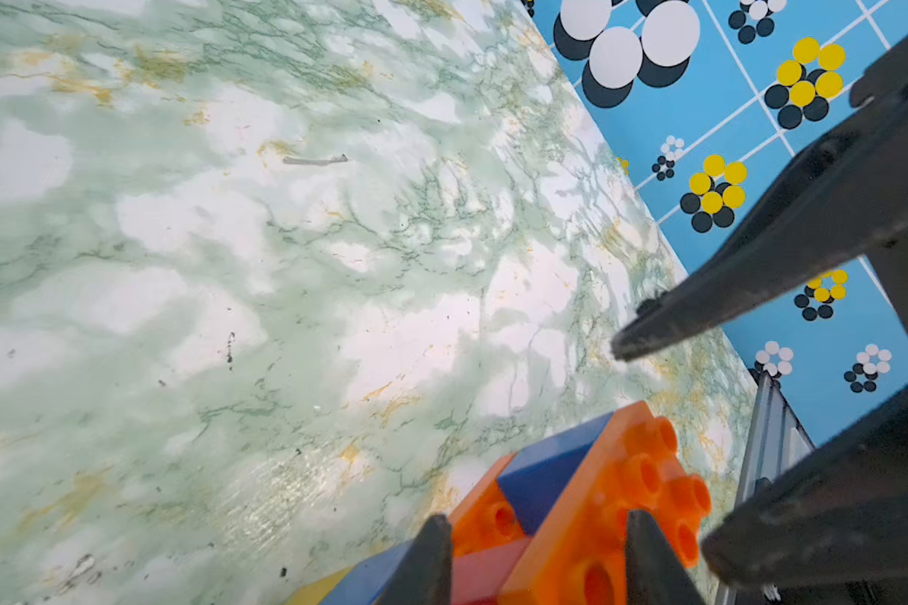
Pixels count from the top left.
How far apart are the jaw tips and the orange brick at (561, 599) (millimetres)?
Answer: 11 mm
